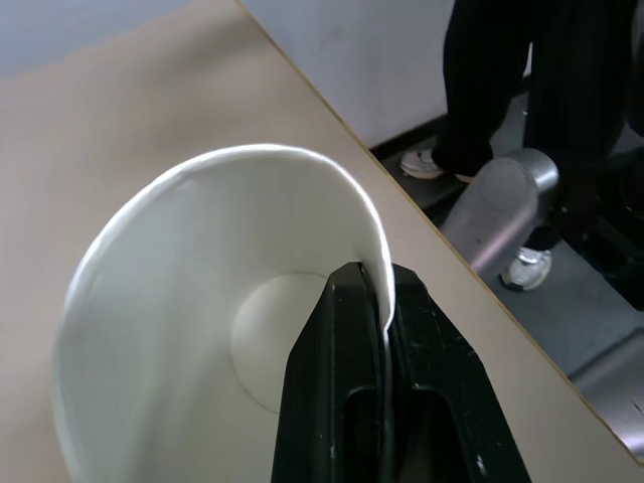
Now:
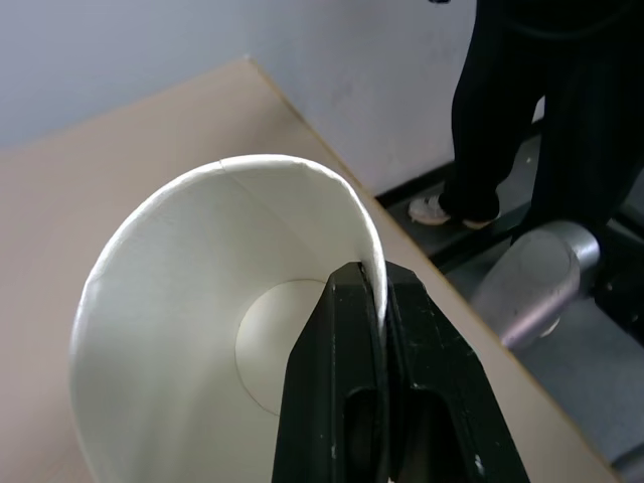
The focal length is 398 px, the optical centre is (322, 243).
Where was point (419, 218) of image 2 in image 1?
[411, 172]
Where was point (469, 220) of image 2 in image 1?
[462, 174]
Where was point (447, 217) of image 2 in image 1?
[440, 171]
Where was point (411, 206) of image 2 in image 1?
[403, 160]
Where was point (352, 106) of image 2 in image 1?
[343, 51]
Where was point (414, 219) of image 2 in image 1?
[406, 173]
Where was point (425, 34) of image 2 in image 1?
out of view
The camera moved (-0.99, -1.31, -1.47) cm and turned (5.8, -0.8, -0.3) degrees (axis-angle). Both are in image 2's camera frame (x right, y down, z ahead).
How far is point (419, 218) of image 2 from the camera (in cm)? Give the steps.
Same point in image 1: (411, 172)
Lens distortion: small
Without the rotation = (411, 172) rotated by (-5.8, 0.8, 0.3) degrees = (416, 213)
Parallax in y = 213 − 218 = -5 px, too small to triangulate
Estimated depth ≈ 115.1 cm
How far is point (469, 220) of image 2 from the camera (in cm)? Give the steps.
Same point in image 1: (462, 174)
Lens distortion: small
Without the rotation = (462, 174) rotated by (-5.8, 0.8, 0.3) degrees = (467, 215)
Parallax in y = 215 − 220 = -5 px, too small to triangulate
Estimated depth ≈ 111.8 cm
